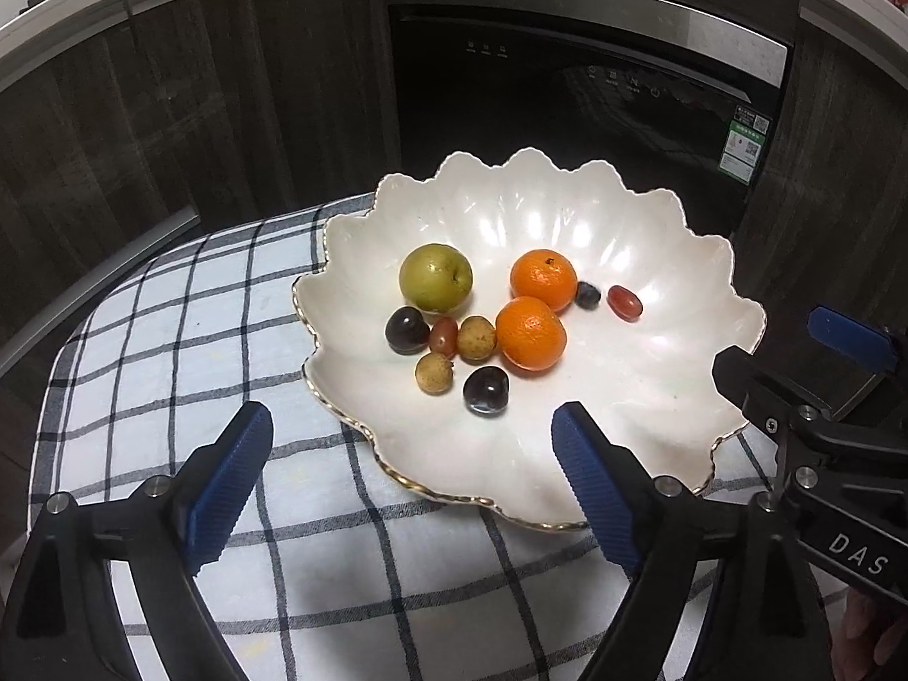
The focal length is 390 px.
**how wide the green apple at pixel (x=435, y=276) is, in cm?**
4.9 centimeters

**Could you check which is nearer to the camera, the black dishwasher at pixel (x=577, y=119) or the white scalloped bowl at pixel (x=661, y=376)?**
The white scalloped bowl

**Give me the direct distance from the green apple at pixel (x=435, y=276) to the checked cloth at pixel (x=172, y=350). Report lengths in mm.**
216 millimeters

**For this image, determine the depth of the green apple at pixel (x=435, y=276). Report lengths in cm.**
24.6 centimeters

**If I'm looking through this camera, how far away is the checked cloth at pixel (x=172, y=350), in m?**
0.274 meters

